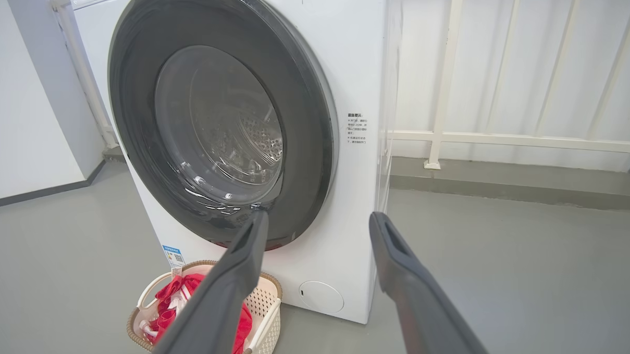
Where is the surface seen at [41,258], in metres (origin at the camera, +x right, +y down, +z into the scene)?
(-0.988, 0.295, 0.849)

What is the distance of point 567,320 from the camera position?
1.789ft

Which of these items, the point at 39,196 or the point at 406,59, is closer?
the point at 406,59

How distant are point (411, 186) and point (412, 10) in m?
0.698

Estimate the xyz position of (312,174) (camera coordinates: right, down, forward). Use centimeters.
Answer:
(-0.3, -0.5, 38.1)

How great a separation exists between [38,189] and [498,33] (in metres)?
2.275

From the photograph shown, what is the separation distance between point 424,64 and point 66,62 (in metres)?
1.909

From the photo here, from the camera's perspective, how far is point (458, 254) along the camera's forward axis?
0.769m

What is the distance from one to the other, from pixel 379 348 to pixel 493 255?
0.473 m

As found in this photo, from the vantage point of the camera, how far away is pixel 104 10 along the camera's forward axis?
0.426m

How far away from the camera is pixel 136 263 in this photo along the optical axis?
0.810 metres

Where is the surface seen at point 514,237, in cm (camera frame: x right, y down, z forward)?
(64.8, 19.8, 82.2)

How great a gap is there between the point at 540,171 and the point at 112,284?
5.431 feet

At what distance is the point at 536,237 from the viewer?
814 mm

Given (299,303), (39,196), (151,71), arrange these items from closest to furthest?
1. (151,71)
2. (299,303)
3. (39,196)

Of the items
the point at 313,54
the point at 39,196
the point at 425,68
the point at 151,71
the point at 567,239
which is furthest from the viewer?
the point at 39,196

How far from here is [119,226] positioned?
101.8 cm

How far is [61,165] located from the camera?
1.266 meters

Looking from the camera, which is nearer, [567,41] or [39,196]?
[567,41]

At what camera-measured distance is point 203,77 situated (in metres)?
0.448

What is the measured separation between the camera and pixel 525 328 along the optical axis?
0.543m

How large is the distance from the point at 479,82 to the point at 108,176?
205.7 centimetres

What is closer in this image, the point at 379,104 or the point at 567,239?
the point at 379,104
